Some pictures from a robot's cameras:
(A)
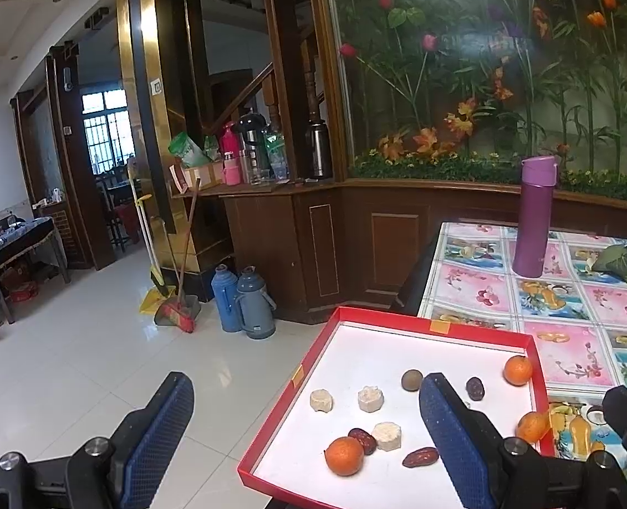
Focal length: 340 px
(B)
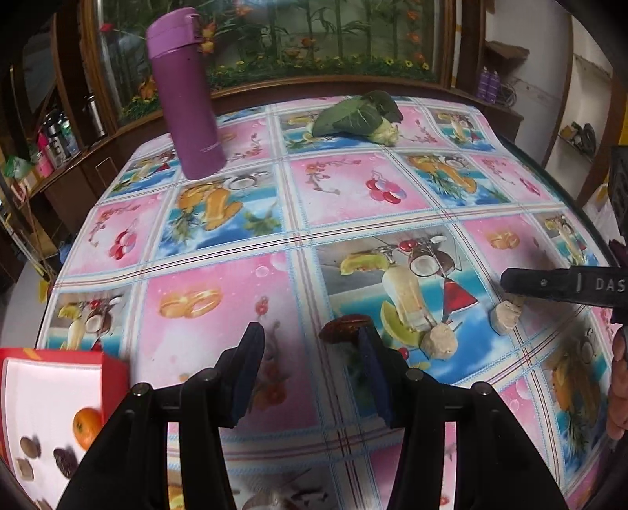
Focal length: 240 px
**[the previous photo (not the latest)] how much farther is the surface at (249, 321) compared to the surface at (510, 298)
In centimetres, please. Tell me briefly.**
Around 124 cm, I think.

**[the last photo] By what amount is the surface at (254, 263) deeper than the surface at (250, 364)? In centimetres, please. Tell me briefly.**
by 9 cm

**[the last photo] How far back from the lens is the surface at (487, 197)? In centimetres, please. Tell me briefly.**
Roughly 23 cm.

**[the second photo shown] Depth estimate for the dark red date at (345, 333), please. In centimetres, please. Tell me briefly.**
Roughly 13 cm from the viewpoint.

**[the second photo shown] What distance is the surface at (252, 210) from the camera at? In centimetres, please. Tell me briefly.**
22 cm.

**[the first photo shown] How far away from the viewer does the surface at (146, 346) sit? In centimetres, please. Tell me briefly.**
Maybe 177 cm.

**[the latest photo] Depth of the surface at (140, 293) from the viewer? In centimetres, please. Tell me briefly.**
It's roughly 17 cm from the lens.

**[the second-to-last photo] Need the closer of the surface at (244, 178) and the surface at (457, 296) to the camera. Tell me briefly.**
Pretty sure it's the surface at (457, 296).

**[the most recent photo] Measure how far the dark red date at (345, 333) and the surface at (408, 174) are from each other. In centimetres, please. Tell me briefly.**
Best guess: 21 cm.

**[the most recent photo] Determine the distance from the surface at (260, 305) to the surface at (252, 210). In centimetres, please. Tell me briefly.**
About 10 cm, straight-line.

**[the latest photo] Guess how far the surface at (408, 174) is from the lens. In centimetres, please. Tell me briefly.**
25 cm or so.

